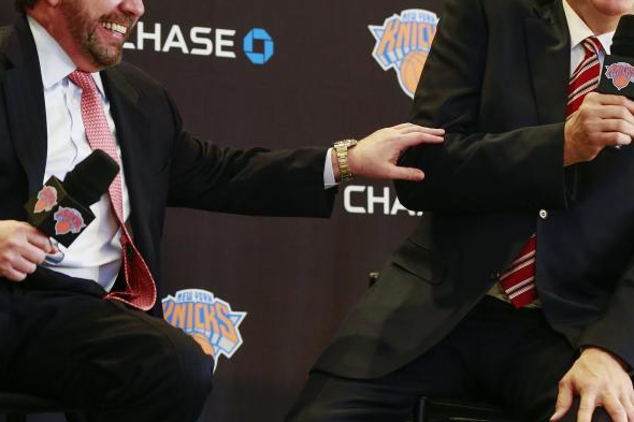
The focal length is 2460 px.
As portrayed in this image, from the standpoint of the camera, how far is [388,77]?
803cm

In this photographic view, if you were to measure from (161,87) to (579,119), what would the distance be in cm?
171

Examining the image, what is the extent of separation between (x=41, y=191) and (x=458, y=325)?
1242 millimetres

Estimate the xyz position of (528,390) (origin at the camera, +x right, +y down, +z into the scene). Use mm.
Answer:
(462, 393, 5399)

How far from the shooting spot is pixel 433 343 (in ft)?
18.4

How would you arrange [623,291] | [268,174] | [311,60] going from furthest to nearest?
1. [311,60]
2. [268,174]
3. [623,291]

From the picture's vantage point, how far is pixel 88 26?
6.15 metres

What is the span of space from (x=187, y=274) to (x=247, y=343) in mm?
296

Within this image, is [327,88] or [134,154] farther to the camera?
[327,88]

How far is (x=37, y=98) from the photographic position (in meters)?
5.99

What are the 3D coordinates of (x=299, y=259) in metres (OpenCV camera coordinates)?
(-0.06, 0.15, 7.78)

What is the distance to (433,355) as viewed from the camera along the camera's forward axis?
575cm

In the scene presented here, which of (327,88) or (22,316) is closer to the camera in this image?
(22,316)

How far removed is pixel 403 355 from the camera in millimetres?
5626

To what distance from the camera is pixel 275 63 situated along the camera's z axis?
25.5ft

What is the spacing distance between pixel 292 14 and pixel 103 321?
241 cm

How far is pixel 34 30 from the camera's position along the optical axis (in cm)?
627

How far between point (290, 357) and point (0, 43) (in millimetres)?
1964

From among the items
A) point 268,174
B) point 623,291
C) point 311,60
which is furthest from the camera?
point 311,60

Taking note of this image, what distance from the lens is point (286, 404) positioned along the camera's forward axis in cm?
772

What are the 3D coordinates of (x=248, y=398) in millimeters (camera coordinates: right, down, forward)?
(-212, 585, 7654)

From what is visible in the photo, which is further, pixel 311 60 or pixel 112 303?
pixel 311 60

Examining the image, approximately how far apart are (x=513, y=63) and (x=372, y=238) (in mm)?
2040
